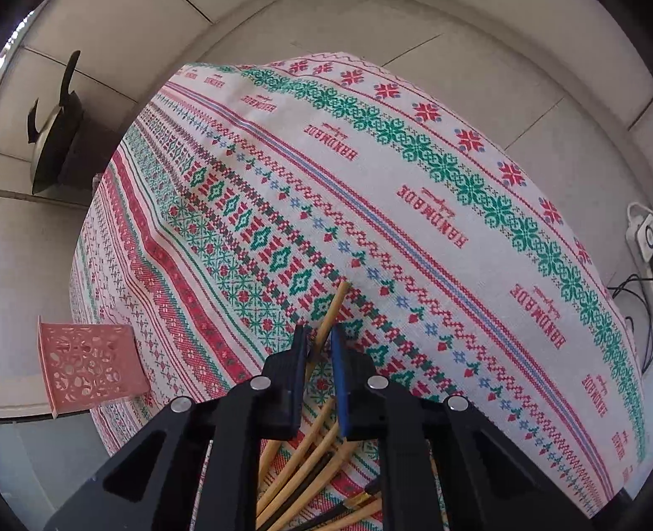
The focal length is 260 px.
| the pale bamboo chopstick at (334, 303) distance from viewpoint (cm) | 12.2 |
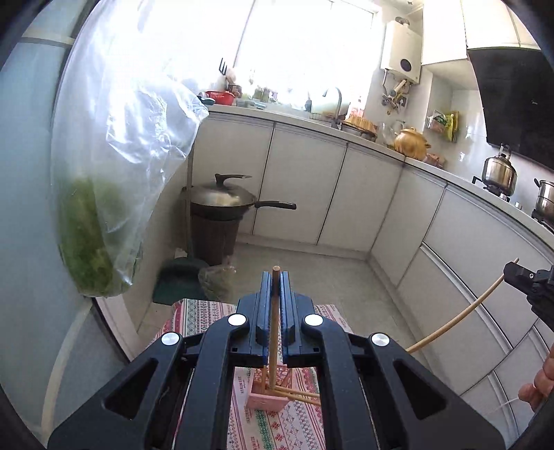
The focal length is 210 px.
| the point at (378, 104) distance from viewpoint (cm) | 142.0 |
